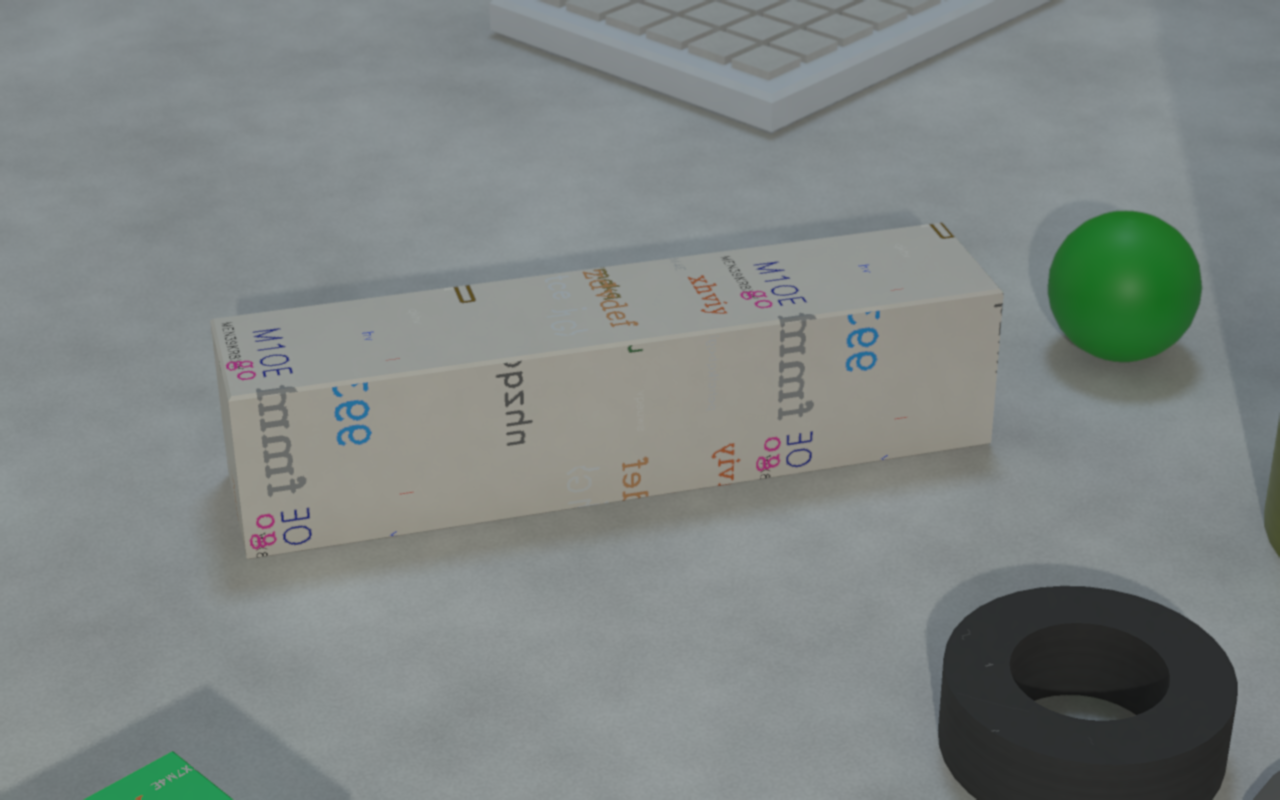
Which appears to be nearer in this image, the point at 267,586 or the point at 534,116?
the point at 267,586

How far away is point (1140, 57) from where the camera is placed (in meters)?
0.78

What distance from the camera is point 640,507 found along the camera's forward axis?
0.55 meters

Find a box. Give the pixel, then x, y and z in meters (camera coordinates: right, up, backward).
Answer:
[602, 385], at (-0.009, 0.003, -0.530)

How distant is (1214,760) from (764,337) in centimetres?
14.8

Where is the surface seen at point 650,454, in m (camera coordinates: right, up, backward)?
(0.002, -0.013, -0.543)

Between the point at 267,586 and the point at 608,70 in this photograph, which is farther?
the point at 608,70

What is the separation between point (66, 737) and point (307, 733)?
0.05 meters

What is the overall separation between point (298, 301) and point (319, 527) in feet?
0.41

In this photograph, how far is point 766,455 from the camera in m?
0.55

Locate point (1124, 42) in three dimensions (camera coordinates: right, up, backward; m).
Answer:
(0.169, 0.125, -0.795)

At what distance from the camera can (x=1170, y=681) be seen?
45.7cm

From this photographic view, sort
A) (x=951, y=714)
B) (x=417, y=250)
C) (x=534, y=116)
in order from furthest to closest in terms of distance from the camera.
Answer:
(x=534, y=116)
(x=417, y=250)
(x=951, y=714)

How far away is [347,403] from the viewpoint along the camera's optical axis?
0.51 meters

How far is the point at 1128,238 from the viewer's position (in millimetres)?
582

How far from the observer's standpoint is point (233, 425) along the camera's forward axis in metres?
0.51

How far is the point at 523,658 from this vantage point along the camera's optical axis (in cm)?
49.6

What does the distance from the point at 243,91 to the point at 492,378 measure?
28.0cm
